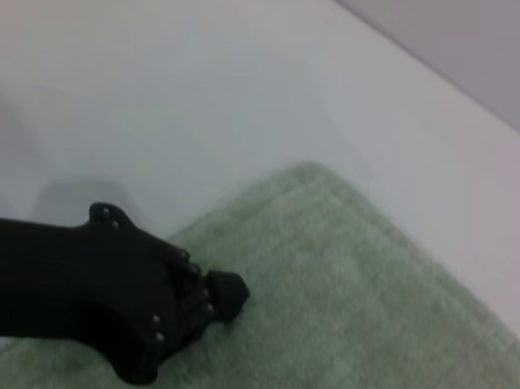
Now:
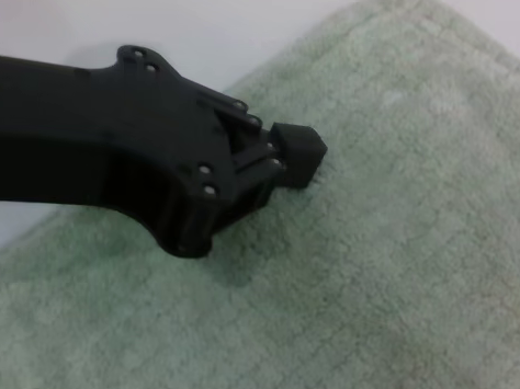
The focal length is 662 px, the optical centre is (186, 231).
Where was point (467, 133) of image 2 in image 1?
[358, 293]
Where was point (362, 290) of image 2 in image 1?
out of view
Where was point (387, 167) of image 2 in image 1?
[295, 316]
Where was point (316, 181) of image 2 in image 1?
[238, 324]
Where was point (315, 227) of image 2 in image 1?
[236, 364]
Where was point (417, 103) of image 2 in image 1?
[321, 265]
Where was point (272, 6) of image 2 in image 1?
[212, 168]
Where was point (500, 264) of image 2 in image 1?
out of view
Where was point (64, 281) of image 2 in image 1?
out of view
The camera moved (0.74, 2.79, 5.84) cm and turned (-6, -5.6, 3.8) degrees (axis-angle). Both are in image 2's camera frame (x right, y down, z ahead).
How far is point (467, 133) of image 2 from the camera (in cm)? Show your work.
Match in image 1: (358, 293)
Lens distortion: small
Corrected for the turn = (358, 293) rotated by (6, 5.6, -3.8) degrees = (430, 210)
Shift in y = 210 − 133 = 77 px
Pixels from centre = 210 − 231 = -21 px
Depth = (focal length × move down − pixels from centre × move ahead) / shift = (662 × 2.79 − (-21) × 5.84) / 77 = (1846.98 − (-122.64)) / 77 = 1969.62 / 77 = 25.6 cm
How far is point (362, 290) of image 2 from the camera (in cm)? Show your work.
Match in image 1: out of view, so can't triangulate
Estimated depth ≈ 23.4 cm
